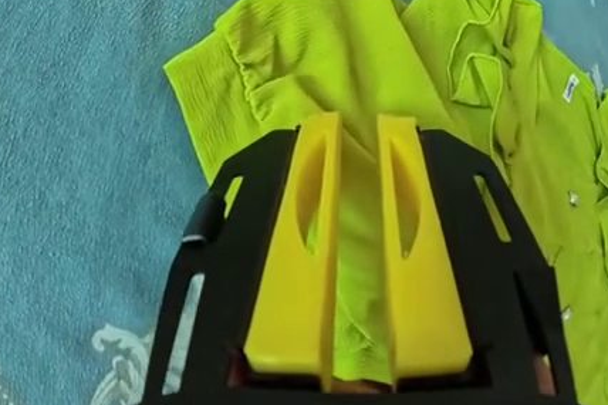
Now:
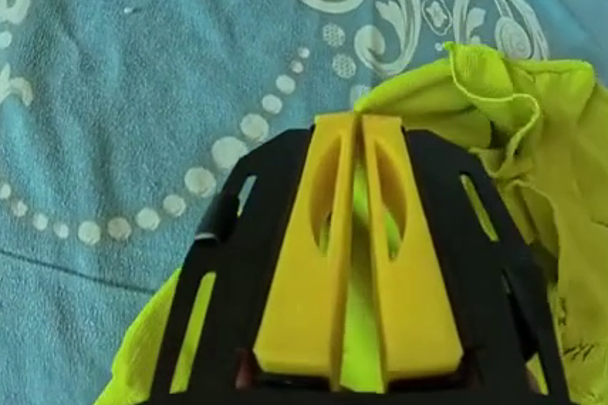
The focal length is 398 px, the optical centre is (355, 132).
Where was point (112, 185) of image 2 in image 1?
out of view
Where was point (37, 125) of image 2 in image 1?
out of view
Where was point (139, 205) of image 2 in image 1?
out of view
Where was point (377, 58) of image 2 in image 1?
out of view
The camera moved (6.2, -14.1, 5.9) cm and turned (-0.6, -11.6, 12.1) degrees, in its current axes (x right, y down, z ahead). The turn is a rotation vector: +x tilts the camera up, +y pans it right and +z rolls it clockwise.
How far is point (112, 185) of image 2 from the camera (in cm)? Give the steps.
Match in image 1: out of view, so can't triangulate
Depth ≈ 17.9 cm
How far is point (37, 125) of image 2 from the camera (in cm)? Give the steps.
Match in image 1: out of view, so can't triangulate
Depth ≈ 16.7 cm
